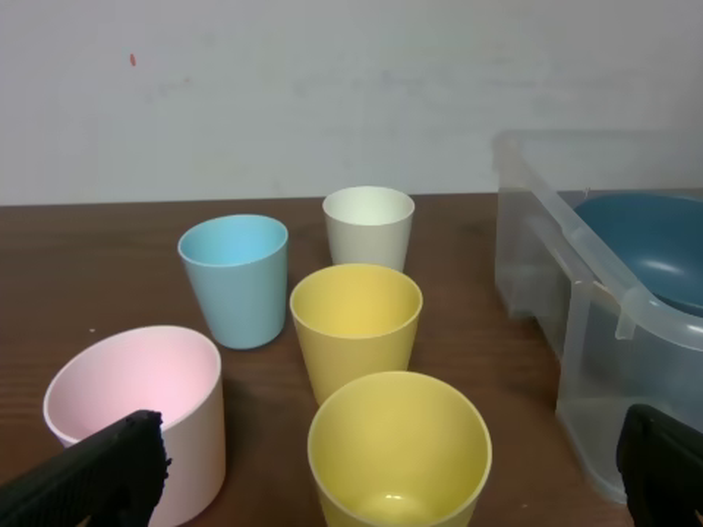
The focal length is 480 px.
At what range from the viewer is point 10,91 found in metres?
0.53

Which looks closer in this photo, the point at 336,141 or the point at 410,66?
the point at 410,66

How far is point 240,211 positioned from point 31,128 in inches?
9.64

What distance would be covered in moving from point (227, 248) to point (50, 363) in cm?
15.1

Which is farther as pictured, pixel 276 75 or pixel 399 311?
pixel 276 75

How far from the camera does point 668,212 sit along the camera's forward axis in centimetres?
36.1

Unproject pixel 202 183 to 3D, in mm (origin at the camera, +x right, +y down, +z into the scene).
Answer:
(-180, -97, 592)

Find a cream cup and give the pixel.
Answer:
[368,224]

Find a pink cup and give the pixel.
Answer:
(138, 403)

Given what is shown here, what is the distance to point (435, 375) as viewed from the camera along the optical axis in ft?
1.11

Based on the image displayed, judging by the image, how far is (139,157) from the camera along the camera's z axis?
57.3 cm

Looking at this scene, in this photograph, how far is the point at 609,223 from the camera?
0.37 metres

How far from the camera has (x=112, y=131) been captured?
1.823 ft

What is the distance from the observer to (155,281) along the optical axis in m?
0.45

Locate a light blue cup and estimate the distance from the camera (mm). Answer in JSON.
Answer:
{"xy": [235, 275], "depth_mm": 317}

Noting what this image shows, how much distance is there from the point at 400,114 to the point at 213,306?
33.3 centimetres

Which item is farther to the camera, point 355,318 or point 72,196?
point 72,196

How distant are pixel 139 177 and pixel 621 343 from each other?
0.55m

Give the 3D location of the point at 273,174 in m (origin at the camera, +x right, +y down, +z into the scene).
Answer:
(-0.094, -0.108, 0.589)

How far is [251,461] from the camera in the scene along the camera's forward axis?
282mm
